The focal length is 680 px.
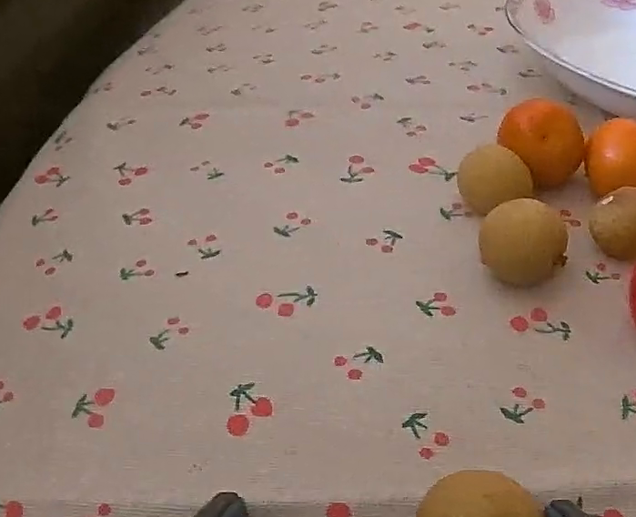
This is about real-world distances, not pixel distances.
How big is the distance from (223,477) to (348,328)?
6.1 cm

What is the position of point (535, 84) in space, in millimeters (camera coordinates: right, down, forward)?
(105, -89, 319)

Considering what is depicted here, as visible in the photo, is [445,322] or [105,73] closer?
[445,322]

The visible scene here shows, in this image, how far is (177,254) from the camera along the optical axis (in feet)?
0.772

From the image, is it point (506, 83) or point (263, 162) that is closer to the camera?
point (263, 162)

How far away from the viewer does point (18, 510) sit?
164 mm

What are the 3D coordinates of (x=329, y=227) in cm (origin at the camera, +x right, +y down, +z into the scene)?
(0.4, -1.1, 24.2)

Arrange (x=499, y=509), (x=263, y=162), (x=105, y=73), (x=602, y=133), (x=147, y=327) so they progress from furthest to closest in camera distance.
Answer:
(x=105, y=73), (x=263, y=162), (x=602, y=133), (x=147, y=327), (x=499, y=509)

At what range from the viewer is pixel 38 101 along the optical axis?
1.095ft

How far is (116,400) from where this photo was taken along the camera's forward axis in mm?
190

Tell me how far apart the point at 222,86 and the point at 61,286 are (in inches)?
5.61

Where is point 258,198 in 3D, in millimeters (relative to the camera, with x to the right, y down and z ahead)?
(-22, -23, 257)

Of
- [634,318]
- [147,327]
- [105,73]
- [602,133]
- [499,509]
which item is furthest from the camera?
[105,73]

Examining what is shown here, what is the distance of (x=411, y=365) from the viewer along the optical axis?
19.4 centimetres

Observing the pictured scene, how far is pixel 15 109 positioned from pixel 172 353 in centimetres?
18.9

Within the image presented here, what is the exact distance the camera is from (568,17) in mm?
347

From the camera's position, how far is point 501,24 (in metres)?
0.382

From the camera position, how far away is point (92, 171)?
0.911 ft

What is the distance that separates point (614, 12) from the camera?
1.165ft

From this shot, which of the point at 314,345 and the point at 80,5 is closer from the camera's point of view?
the point at 314,345

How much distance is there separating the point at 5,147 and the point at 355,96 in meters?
0.169

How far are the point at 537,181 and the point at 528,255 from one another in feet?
0.175

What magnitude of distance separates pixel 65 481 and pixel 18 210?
0.134 m
